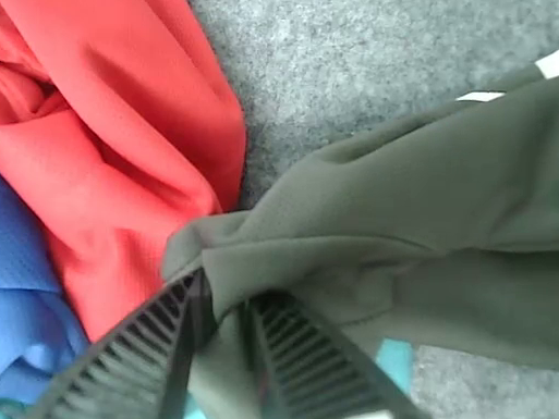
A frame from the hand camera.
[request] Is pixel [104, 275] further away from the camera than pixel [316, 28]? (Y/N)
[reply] N
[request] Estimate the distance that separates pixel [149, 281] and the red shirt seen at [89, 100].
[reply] Looks like 0.053 meters.
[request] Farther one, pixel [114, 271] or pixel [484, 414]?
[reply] Pixel [484, 414] is the farther one.
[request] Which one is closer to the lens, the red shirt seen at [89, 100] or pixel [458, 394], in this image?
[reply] Should be the red shirt seen at [89, 100].
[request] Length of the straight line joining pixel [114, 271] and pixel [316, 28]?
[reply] It's about 0.105 meters.
